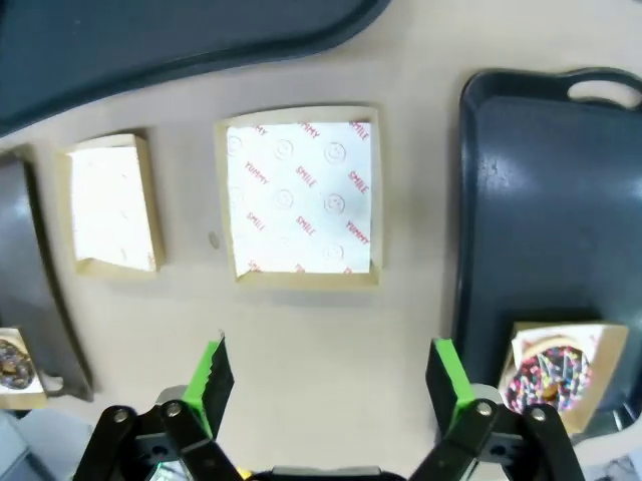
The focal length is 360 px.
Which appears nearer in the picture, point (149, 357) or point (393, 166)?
point (393, 166)

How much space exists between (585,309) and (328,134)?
0.300 metres

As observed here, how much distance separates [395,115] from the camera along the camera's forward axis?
27.9 cm

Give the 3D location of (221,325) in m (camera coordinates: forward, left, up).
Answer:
(0.377, 0.108, -0.081)

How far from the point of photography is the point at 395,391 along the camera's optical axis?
1.205 ft

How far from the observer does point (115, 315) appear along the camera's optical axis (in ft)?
1.329

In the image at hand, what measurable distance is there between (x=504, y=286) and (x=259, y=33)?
12.21 inches

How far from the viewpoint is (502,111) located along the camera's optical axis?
10.09 inches

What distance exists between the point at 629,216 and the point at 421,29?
258mm

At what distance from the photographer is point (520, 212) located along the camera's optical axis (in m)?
0.279

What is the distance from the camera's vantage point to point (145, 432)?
3.37 inches

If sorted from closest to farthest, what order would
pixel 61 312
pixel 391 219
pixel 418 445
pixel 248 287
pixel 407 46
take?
1. pixel 407 46
2. pixel 391 219
3. pixel 248 287
4. pixel 418 445
5. pixel 61 312

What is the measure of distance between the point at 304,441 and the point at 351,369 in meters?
0.140

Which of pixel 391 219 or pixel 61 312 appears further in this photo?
pixel 61 312

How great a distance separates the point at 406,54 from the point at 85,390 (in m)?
0.616

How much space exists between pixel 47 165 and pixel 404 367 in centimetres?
48.3

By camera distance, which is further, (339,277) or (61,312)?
(61,312)

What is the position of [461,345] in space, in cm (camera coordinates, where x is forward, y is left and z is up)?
(32.5, -13.4, -9.1)

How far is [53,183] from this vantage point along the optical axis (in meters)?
0.361

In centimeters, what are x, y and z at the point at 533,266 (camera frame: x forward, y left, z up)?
(29.1, -19.0, -1.4)

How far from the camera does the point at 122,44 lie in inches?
11.46

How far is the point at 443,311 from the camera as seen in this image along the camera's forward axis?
327 mm

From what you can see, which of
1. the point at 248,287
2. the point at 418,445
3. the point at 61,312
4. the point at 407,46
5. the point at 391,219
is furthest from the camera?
the point at 61,312
